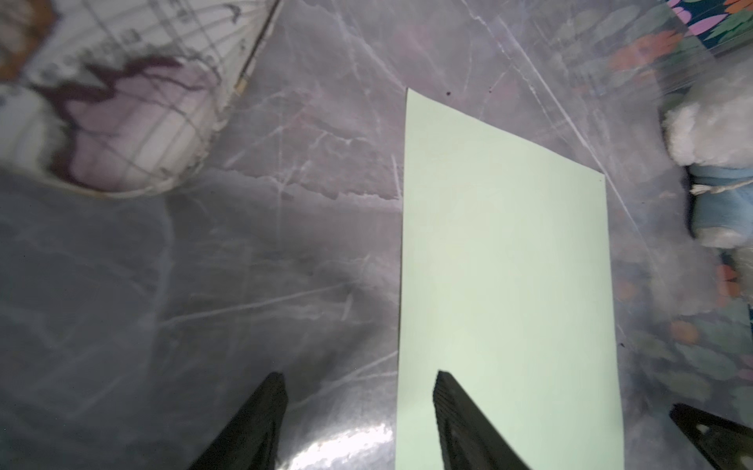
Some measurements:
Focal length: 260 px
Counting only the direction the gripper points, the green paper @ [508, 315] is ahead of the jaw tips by 58 millimetres.
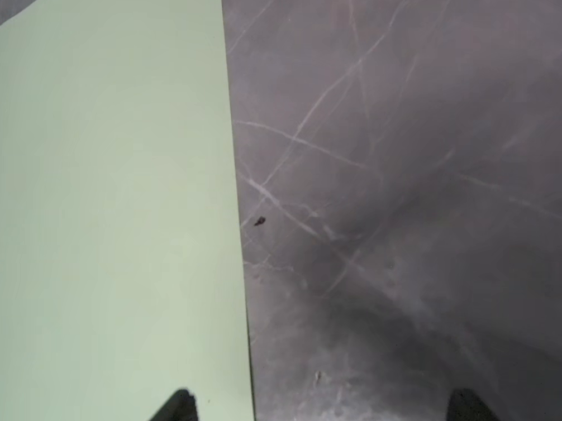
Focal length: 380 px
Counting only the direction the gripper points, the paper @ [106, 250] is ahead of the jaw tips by 80 millimetres.
